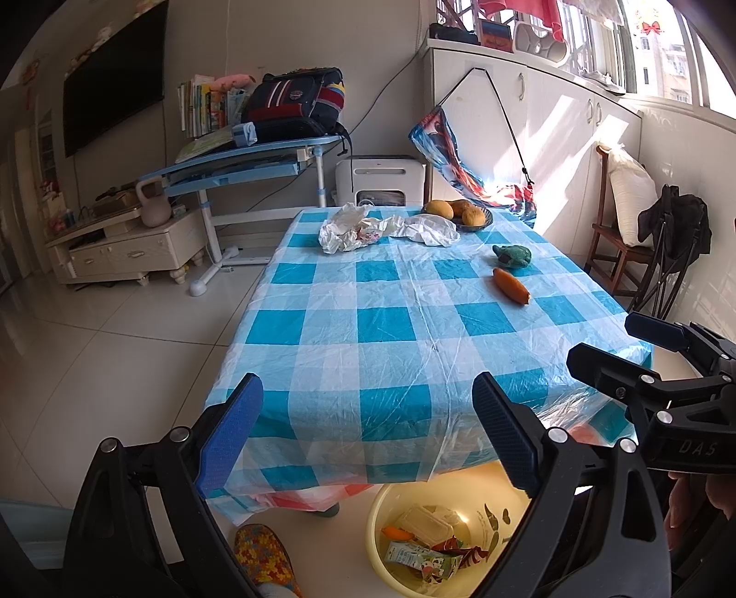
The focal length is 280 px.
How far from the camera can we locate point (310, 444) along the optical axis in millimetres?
216

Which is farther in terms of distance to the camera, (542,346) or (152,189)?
(152,189)

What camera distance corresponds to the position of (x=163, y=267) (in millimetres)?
1125

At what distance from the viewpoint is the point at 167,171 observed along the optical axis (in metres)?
0.793

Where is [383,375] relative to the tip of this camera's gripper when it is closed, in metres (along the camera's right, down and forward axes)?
(0.014, 0.027, 0.094)

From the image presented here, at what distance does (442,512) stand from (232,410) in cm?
52.1

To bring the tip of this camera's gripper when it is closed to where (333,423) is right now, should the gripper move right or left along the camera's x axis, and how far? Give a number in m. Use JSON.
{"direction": "left", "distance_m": 0.024}

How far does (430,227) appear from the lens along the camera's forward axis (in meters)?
0.468

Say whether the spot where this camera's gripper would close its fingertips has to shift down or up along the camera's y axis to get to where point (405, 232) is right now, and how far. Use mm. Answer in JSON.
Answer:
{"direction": "up", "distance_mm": 145}

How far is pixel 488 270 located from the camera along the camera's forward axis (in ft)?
1.226

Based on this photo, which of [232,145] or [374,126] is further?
[374,126]

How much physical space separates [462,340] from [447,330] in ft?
0.064

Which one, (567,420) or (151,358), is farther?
(151,358)

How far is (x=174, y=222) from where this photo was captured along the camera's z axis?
1075 mm

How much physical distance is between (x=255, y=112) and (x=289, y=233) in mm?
595

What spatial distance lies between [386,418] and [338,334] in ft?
0.324

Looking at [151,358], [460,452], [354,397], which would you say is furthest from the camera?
[151,358]

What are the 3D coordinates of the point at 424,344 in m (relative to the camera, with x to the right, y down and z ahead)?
(0.054, 0.042, 0.256)

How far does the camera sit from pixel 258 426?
0.669 ft

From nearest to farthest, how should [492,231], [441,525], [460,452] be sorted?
[460,452] < [441,525] < [492,231]

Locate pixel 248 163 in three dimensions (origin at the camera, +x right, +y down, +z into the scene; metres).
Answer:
(-0.415, -0.475, 0.855)

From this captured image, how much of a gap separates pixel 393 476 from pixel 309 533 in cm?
33.9

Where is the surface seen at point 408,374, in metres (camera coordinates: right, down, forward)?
(0.035, 0.062, 0.224)

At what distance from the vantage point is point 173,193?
85.7 cm

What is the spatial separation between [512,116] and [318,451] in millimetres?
1237

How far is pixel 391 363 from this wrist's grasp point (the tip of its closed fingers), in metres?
0.109

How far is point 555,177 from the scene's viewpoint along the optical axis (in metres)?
0.977
